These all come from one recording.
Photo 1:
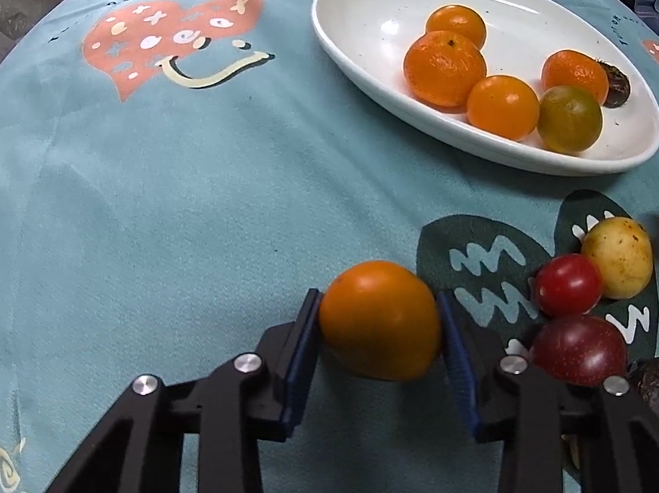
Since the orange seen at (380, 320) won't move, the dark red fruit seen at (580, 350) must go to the left in the image to meet it.
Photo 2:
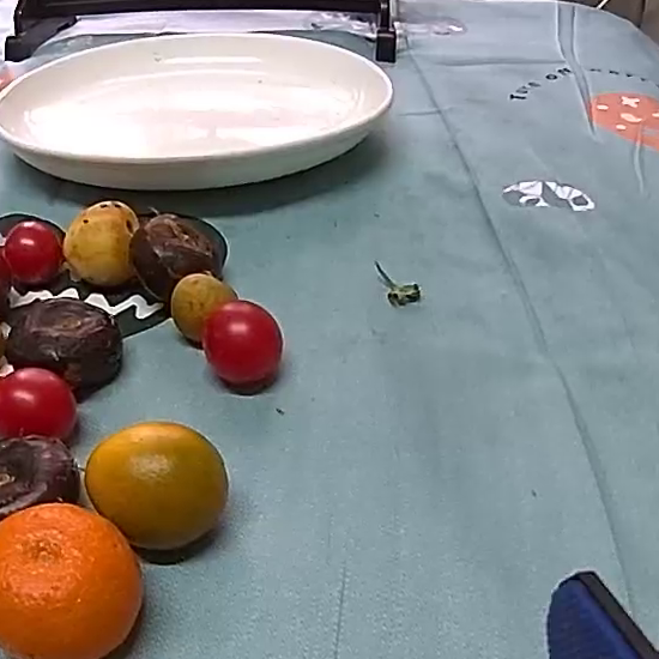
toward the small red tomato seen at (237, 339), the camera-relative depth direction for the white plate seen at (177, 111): closer
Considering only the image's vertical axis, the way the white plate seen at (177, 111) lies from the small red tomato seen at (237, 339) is up.
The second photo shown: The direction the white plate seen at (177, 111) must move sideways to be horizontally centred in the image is right.
